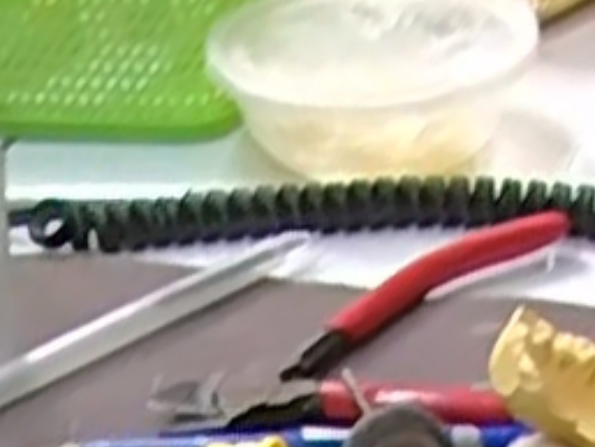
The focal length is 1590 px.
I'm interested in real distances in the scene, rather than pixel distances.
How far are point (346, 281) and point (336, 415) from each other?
0.07 m

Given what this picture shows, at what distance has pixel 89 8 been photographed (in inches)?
20.95

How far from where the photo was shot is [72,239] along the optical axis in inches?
18.81

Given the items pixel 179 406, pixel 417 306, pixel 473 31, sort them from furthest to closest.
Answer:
pixel 473 31 > pixel 417 306 > pixel 179 406

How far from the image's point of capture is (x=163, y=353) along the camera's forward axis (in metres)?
0.43

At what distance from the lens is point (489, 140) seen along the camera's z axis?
0.53 m

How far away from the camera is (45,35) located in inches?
21.23

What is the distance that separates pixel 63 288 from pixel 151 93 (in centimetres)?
10.0

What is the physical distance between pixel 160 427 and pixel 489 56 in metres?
0.18

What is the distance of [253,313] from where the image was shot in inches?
17.47

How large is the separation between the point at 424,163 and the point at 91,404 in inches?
5.49

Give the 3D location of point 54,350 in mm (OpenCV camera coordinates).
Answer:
(-65, 34, 421)

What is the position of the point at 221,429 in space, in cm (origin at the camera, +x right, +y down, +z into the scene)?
(-1.8, 5.0, 38.1)

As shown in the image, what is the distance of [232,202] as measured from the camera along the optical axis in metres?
0.48

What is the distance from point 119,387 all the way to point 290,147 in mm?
116

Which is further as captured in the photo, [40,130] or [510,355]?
[40,130]

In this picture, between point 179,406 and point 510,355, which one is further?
point 179,406

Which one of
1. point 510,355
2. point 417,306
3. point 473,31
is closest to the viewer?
point 510,355

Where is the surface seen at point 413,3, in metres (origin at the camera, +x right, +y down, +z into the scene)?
(0.038, -0.073, 0.529)

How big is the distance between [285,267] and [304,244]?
0.01 metres

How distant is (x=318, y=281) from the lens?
453mm

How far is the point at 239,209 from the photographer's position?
1.575 feet
